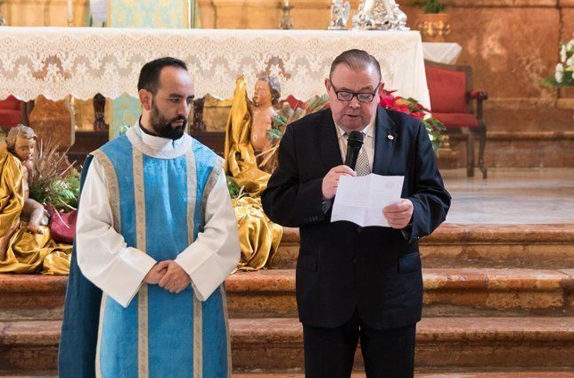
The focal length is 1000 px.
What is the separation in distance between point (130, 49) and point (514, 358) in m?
3.01

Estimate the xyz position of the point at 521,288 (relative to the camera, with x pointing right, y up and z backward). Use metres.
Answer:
(1.21, -0.51, -5.12)

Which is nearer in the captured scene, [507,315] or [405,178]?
[405,178]

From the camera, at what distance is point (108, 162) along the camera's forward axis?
3273 millimetres

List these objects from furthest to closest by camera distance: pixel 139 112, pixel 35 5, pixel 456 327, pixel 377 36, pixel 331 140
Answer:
1. pixel 35 5
2. pixel 139 112
3. pixel 377 36
4. pixel 456 327
5. pixel 331 140

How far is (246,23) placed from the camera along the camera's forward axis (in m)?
10.9

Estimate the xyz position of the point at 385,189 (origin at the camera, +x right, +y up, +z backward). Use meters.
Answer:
(0.31, 0.00, -3.11)

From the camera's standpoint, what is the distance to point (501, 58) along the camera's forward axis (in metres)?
11.1

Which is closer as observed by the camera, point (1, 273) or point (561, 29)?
point (1, 273)

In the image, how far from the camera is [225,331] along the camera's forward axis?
3.41 metres

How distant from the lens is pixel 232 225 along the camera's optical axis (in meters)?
3.34

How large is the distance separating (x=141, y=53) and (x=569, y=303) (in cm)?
296

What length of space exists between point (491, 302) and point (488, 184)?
388 centimetres

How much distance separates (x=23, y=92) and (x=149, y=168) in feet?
10.5

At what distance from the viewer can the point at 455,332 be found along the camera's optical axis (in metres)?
4.75

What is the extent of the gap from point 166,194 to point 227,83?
3051mm

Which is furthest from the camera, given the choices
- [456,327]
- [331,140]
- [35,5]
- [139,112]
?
[35,5]

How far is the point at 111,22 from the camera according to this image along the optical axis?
7.43 meters

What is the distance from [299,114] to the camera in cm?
615

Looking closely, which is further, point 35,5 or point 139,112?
point 35,5

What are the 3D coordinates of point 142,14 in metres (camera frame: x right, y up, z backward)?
(-1.07, 1.29, -7.41)

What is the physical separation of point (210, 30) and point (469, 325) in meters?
2.57

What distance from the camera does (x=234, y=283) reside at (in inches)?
197
